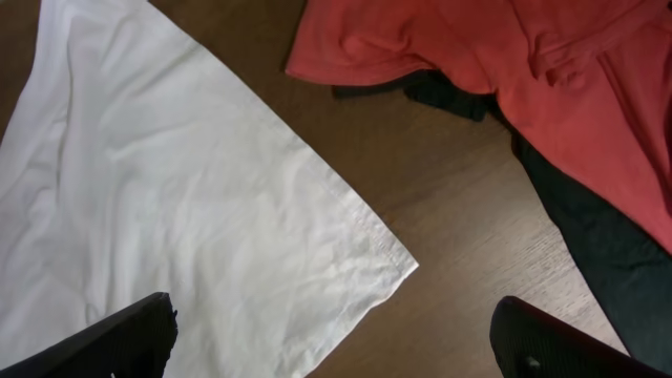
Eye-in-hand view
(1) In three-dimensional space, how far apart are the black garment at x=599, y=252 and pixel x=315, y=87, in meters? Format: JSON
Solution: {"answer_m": 0.336}
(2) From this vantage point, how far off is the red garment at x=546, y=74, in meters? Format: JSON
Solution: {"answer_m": 0.332}
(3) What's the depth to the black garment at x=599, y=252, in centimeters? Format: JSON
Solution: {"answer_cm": 34.5}
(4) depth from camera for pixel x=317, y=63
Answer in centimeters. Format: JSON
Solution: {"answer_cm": 34.0}
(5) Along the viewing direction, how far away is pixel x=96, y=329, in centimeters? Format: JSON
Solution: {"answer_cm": 6.9}
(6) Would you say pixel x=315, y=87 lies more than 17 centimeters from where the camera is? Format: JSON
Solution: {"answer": true}
